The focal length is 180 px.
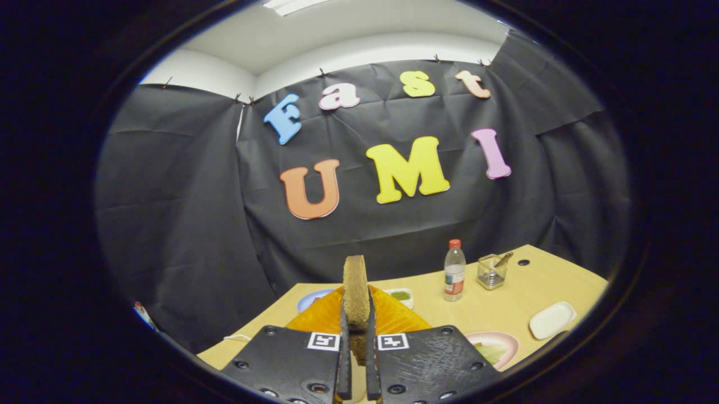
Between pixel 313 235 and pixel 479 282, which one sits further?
pixel 313 235

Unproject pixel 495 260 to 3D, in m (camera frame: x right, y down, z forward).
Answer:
(0.433, 0.213, 0.455)

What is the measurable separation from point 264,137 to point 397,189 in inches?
33.86

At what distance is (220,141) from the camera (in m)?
0.719

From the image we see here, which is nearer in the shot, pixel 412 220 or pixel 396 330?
pixel 396 330

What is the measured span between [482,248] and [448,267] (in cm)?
52.1

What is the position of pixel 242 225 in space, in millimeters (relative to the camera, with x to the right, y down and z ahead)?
(-652, 125, 798)

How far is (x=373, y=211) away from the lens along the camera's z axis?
847 mm

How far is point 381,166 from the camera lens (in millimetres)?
848

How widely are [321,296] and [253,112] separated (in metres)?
1.316

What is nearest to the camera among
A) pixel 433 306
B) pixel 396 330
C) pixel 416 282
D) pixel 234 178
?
pixel 396 330

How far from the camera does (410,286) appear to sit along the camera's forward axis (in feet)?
2.018

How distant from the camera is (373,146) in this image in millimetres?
850

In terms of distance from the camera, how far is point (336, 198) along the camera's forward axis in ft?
2.830

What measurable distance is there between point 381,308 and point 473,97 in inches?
47.95

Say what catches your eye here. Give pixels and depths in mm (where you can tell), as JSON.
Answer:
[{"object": "counter", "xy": [505, 306]}, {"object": "small white tray", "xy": [402, 296], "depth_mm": 531}, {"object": "small clear cup", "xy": [492, 271]}, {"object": "blue plate", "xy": [312, 299]}, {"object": "clear bottle", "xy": [454, 270]}, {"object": "leafy greens", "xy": [492, 353]}]

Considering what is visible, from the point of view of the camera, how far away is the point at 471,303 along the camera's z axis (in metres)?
0.389

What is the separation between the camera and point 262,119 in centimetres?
91.4
